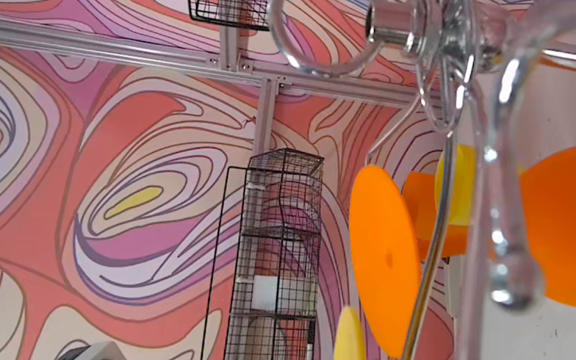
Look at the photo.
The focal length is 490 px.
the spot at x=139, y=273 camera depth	91.2 centimeters
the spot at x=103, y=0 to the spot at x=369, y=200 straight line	80.0 centimeters
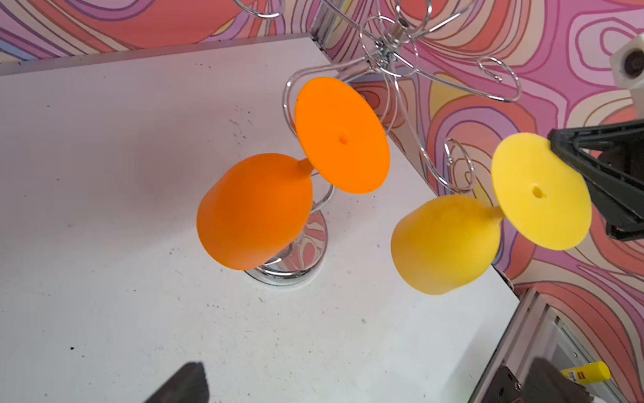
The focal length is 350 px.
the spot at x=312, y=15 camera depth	81.9 centimeters
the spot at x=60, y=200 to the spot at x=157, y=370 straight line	21.8 centimeters
